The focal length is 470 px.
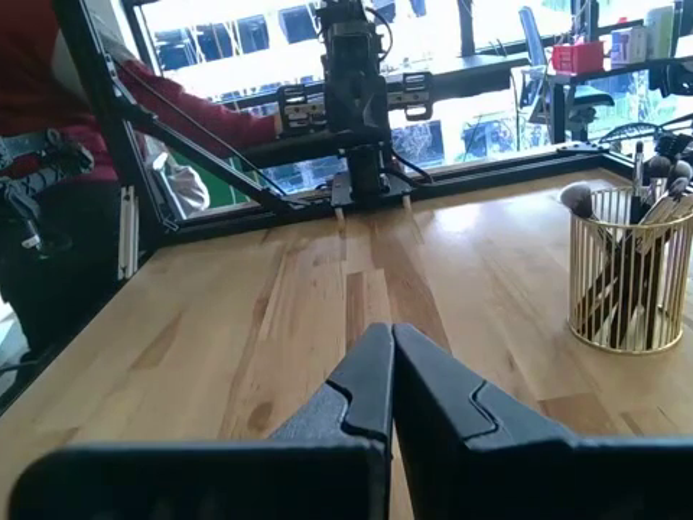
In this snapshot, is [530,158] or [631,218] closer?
[631,218]

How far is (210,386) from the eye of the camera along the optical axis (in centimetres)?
40.0

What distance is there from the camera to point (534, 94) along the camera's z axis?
2764 millimetres

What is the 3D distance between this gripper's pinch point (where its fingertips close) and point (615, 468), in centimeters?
7.5

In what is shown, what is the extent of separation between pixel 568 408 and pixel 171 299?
0.456 m

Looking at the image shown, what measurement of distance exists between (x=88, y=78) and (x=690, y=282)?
2.498 ft

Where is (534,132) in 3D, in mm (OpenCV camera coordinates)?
(1189, -806, 2938)

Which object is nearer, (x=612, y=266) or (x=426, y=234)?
(x=612, y=266)

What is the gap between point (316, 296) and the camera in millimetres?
510

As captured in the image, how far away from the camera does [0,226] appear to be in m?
0.753

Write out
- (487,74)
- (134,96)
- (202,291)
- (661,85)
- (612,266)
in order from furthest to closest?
1. (661,85)
2. (487,74)
3. (134,96)
4. (202,291)
5. (612,266)

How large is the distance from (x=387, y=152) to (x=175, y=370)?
46.5 centimetres

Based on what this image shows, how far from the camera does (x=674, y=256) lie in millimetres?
312

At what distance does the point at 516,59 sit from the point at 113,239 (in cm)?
94.7

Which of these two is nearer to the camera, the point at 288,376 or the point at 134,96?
the point at 288,376

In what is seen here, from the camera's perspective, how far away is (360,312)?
46.4cm

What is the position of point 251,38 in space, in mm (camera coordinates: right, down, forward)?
(-571, -1341, 2837)

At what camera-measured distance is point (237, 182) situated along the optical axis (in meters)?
0.739

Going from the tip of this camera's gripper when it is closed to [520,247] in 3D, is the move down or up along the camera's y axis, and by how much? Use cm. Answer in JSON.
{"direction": "up", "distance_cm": 3.3}

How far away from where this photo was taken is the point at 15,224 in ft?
2.476

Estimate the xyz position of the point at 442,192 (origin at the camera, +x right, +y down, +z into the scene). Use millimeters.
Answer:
(152, -106, 742)

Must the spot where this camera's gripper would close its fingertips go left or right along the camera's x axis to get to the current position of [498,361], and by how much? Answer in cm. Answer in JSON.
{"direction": "right", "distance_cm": 10.5}

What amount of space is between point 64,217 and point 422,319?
2.218 feet

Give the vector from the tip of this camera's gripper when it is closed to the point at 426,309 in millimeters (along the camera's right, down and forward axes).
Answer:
(64, 29, 338)

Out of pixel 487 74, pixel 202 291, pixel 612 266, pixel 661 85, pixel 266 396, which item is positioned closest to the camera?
pixel 612 266

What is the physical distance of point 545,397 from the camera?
0.315 m

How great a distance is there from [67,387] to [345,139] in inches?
19.01
